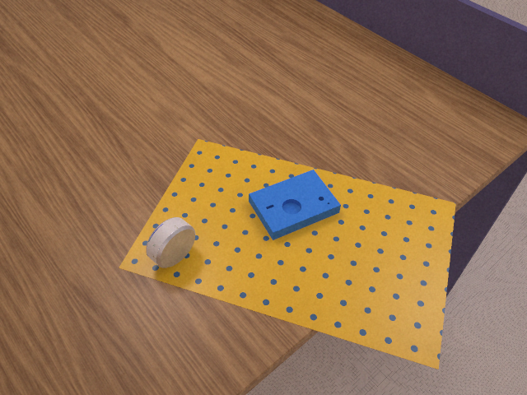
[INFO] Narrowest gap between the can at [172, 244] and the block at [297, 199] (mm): 127 mm
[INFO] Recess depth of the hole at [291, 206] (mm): 11 mm
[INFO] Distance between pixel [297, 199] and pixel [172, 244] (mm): 252 mm
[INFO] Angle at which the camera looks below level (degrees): 51°
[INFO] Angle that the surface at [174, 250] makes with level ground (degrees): 90°
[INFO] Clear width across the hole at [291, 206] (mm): 36 mm
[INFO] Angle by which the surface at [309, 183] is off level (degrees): 0°
